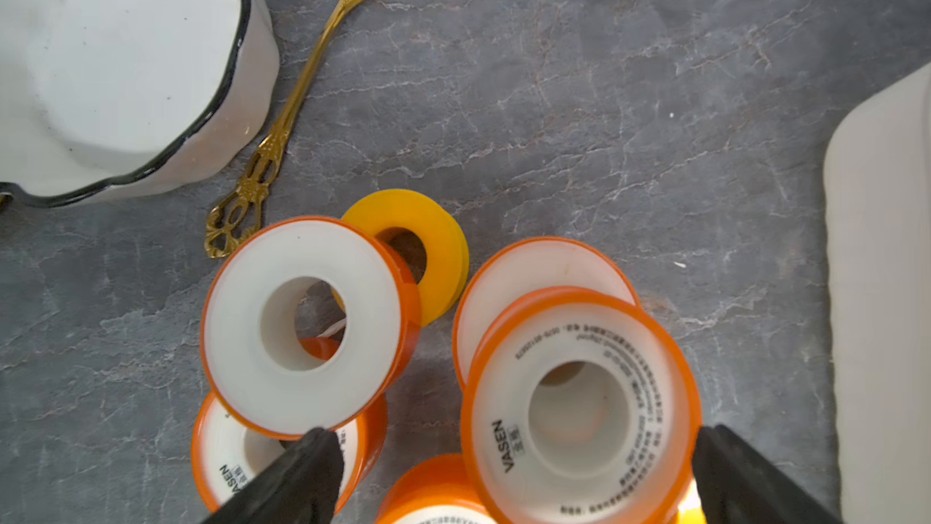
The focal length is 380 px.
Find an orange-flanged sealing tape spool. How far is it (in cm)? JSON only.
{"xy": [286, 392], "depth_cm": 13.1}
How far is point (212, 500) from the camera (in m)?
0.153
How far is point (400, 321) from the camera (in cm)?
13.5
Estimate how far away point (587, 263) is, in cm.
14.5
